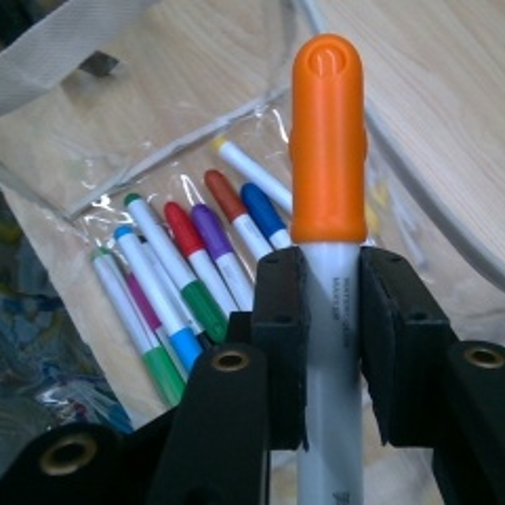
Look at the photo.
In the picture, if the orange-capped marker at (329, 142) slid a little to the left, would the sideways gap between the orange-capped marker at (329, 142) and the purple-capped white marker at (219, 249) widen? Answer: No.
In a selfie-style mirrored version of this photo, is the orange-capped marker at (329, 142) on the right side? Answer: No.
Does the orange-capped marker at (329, 142) fall short of being as far from the camera as the purple-capped white marker at (219, 249)? Answer: Yes.
